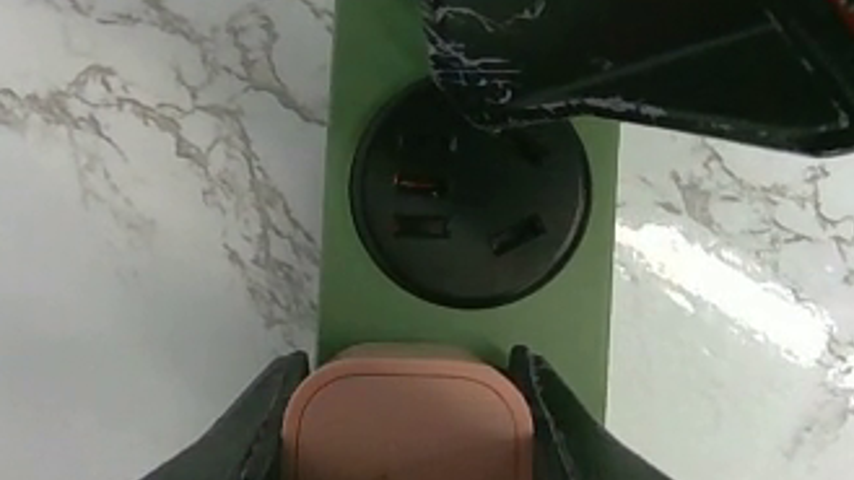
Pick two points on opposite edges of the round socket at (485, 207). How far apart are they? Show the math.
Physical size ~ 3.6 cm
Edge pixels: (354, 168), (580, 237)
Size in the image = sqrt((580 - 354)**2 + (237 - 168)**2) = 236 px
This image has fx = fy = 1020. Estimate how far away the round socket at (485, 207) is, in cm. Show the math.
Depth = focal length * physical size / size in the image = 1020 * 3.6 / 236 = 15.6 cm
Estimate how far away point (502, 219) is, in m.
0.154
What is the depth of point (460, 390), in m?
0.112
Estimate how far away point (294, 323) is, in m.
0.184
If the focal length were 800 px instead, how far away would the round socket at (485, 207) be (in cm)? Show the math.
Depth = focal length * physical size / size in the image = 800 * 3.6 / 236 = 12.2 cm
